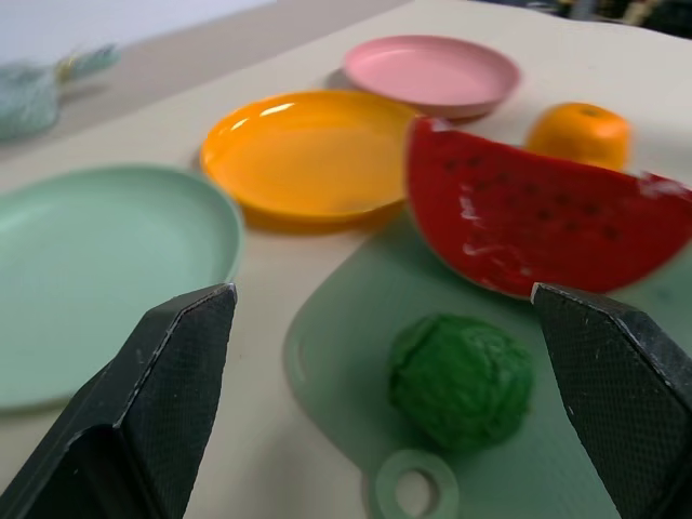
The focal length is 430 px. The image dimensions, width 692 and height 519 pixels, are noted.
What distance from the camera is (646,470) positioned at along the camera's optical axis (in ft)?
0.21

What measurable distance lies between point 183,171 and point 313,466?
0.23 m

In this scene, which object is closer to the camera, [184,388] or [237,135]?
[184,388]

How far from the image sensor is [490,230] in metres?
0.24

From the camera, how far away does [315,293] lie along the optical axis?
25.3 centimetres

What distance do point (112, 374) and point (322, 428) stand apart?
0.14 metres

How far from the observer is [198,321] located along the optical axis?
79 millimetres

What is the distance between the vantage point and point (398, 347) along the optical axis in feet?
0.59

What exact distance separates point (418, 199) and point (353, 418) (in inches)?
5.26

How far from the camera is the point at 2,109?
16.71 inches

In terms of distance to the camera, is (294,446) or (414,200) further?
(414,200)

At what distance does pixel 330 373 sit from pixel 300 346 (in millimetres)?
24

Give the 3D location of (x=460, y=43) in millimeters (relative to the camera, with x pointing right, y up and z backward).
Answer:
(143, 276, -535)

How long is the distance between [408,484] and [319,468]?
0.123ft

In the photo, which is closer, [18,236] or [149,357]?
[149,357]

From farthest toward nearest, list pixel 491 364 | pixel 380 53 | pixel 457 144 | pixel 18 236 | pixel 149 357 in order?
pixel 380 53 > pixel 18 236 > pixel 457 144 > pixel 491 364 > pixel 149 357

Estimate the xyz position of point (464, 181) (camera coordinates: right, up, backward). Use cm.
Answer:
(6.8, 4.6, -24.6)

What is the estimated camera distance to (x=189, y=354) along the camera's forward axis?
0.242 ft

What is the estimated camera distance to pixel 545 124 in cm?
30.9

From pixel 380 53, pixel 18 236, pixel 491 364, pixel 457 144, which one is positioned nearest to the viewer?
pixel 491 364

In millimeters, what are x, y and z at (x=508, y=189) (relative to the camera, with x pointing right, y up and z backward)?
(90, 40, -236)

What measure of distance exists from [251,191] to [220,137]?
0.08 metres

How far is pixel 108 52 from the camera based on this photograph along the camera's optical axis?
44.4 centimetres
